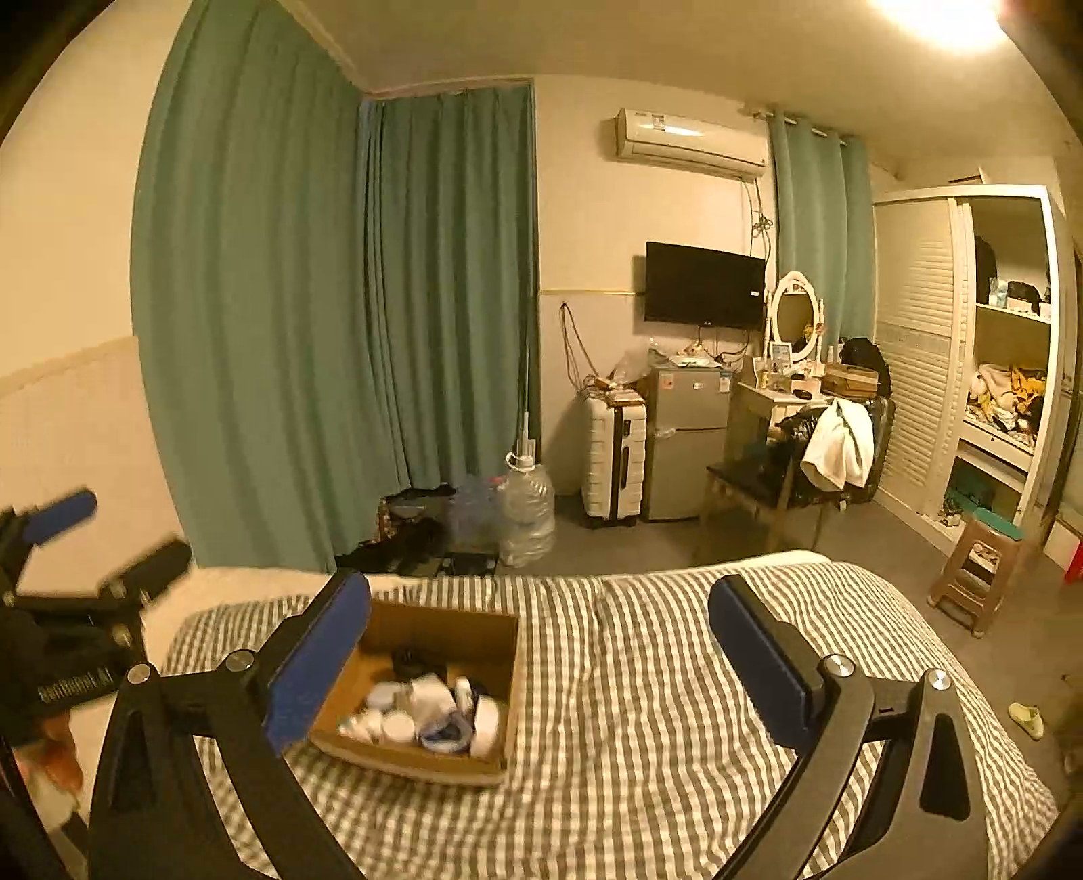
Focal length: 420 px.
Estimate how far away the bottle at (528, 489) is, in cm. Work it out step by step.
Physical size: about 23.6 cm
Opposite edges: (498, 490), (552, 489)
Size in pixels = sqrt((552 - 498)^2 + (490 - 489)^2) = 54 px
Depth = focal length * physical size / size in pixels = 420 * 23.6 / 54 = 183.6 cm
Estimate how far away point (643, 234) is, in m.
2.00
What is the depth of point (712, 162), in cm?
176.9
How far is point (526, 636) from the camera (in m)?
0.54
